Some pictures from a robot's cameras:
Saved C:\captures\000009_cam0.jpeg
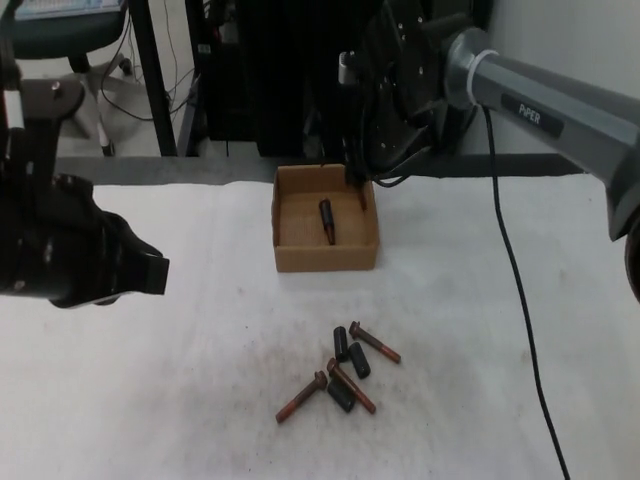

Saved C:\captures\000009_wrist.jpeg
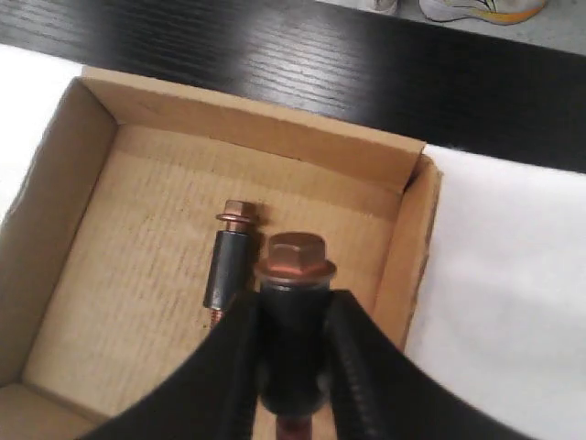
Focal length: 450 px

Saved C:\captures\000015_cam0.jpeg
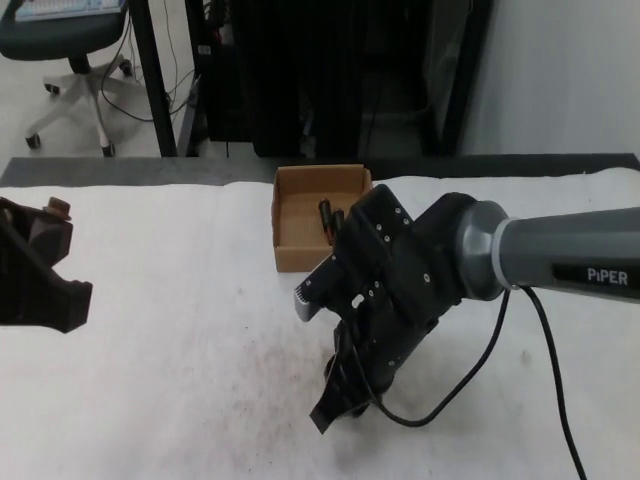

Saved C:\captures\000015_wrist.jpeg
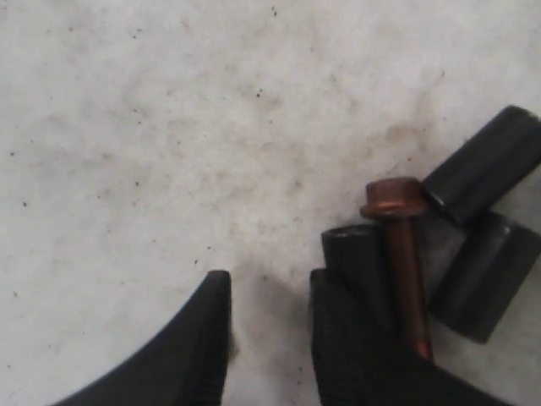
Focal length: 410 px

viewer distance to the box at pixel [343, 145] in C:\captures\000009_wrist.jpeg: 186 millimeters
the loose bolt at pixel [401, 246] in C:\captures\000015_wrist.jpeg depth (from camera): 119 millimeters
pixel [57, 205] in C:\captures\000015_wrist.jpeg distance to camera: 147 millimeters
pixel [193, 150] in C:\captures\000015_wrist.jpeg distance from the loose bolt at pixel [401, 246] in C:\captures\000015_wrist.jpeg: 73 millimeters
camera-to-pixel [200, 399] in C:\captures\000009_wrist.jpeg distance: 70 millimeters
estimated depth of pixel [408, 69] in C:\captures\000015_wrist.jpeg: 129 millimeters
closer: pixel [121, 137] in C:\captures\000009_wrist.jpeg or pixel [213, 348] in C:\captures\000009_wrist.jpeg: pixel [213, 348] in C:\captures\000009_wrist.jpeg
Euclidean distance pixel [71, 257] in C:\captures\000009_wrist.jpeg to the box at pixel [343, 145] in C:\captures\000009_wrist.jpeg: 142 millimeters
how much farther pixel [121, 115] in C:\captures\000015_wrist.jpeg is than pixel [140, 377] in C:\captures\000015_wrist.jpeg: 76 millimeters
